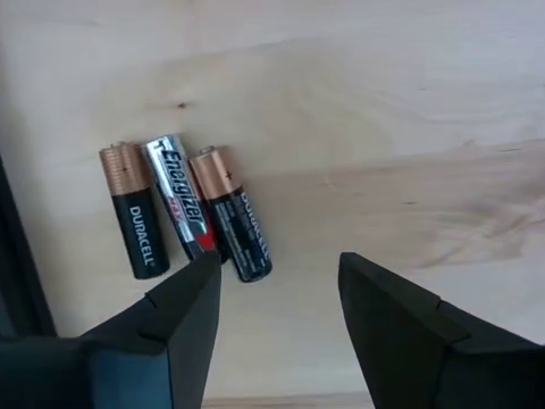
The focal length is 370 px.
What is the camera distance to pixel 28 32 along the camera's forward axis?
0.117m

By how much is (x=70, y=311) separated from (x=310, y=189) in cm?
10.9

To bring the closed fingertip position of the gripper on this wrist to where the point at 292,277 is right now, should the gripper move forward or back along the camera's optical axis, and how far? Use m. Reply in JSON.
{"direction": "forward", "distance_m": 0.033}

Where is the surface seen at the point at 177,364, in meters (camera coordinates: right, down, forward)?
(-0.016, 0.027, 0.061)

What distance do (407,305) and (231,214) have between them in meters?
0.064

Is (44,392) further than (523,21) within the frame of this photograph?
No

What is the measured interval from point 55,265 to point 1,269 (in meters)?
0.019

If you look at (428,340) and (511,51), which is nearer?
(428,340)

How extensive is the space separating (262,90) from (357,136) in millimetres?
36

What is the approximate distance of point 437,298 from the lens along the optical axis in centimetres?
7.9

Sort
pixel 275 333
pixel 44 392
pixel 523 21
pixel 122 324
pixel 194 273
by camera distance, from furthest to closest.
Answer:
1. pixel 275 333
2. pixel 523 21
3. pixel 194 273
4. pixel 122 324
5. pixel 44 392

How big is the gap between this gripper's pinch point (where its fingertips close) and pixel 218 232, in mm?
27

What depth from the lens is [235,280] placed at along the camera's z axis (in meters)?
0.143

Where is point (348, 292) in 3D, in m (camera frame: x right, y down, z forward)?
(0.020, 0.023, 0.098)

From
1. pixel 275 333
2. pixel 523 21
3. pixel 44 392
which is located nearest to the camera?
pixel 44 392

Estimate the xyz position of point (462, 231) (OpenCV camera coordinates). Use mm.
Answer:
(69, 10, 138)

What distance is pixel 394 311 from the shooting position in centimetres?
7.5

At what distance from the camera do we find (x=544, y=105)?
0.127m

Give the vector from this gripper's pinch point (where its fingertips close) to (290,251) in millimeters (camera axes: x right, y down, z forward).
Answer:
(4, -2, 30)

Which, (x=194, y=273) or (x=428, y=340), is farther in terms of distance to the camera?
(x=194, y=273)

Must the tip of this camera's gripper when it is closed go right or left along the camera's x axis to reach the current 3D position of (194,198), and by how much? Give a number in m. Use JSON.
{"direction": "left", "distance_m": 0.028}

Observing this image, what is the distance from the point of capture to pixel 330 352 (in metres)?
0.152

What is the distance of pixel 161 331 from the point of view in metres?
0.060

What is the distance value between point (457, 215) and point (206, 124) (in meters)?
0.095

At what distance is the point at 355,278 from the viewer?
0.303 feet

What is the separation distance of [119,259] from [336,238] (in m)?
0.084

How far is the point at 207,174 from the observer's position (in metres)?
0.118
